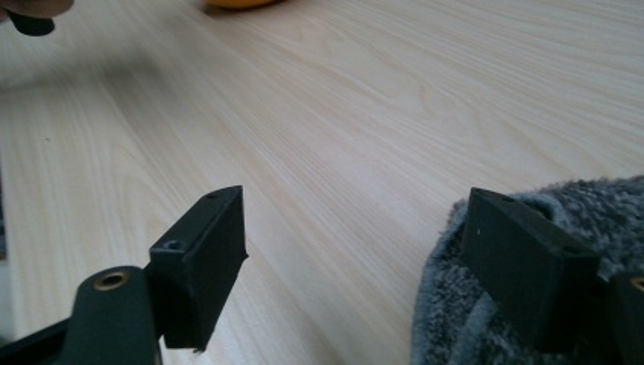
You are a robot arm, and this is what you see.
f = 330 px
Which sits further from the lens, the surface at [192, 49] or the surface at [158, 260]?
surface at [192, 49]
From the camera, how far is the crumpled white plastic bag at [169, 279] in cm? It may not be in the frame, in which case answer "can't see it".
can't see it
